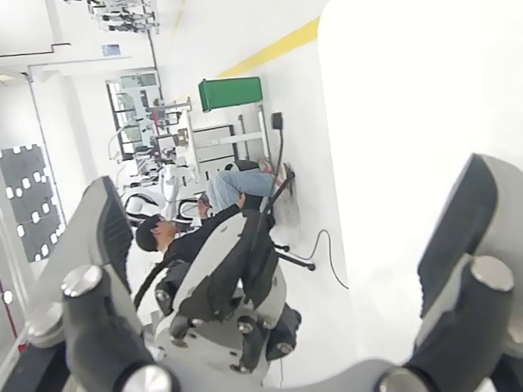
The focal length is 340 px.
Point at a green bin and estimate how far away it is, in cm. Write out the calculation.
Pixel: (234, 92)
Opposite edges: (199, 97), (261, 86)
Apparent span = √((261 - 199)² + (97 - 86)²) = 63 px
Actual span ≈ 47.3 cm
Depth = focal length × actual span / apparent span = 340 × 47.3 / 63 = 255.3 cm
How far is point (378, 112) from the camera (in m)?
0.394
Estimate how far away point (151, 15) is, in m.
5.752
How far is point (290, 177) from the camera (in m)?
2.468
